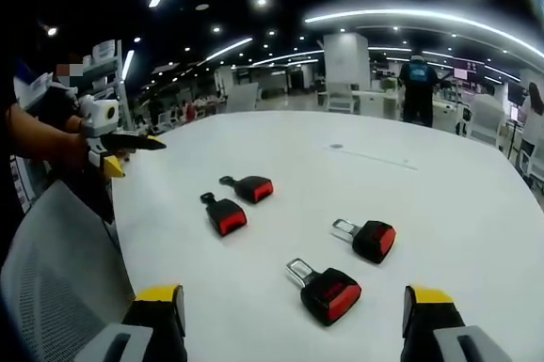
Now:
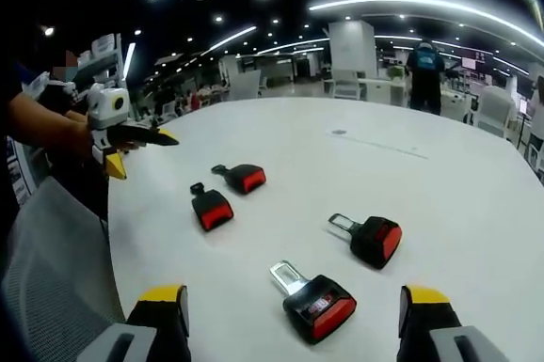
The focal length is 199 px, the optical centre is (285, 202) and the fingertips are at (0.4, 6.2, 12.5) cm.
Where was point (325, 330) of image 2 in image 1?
[338, 311]
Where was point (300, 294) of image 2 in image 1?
[315, 284]
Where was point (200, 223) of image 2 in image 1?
[216, 228]
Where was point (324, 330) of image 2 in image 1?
[337, 311]
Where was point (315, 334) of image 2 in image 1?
[330, 315]
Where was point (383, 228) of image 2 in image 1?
[379, 229]
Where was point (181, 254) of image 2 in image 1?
[198, 257]
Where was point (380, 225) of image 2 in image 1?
[377, 227]
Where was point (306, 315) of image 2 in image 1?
[322, 299]
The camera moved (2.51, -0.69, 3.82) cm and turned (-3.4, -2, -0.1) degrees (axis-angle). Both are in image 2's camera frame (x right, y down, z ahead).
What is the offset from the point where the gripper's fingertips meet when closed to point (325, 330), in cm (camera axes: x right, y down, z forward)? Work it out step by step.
Same point in image 1: (338, 311)
Lens distortion: too large to triangulate
Depth by eye: about 13.9 cm
Right of the camera: about 3.3 cm
Down from the camera: about 10.7 cm
From the fingertips = (right, down, depth) - fingertips = (3.3, 10.7, 13.9) - (0.4, 6.2, 12.5) = (2.9, 4.5, 1.4) cm
Between the fingers? no
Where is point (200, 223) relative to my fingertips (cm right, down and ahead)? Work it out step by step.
Same point in image 1: (216, 228)
Lens distortion: too large to triangulate
Depth by eye: about 27.8 cm
Right of the camera: about -12.9 cm
Down from the camera: about 3.1 cm
From the fingertips = (right, down, depth) - fingertips = (-12.9, 3.1, 27.8) - (0.4, 6.2, 12.5) = (-13.3, -3.1, 15.3) cm
Between the fingers? no
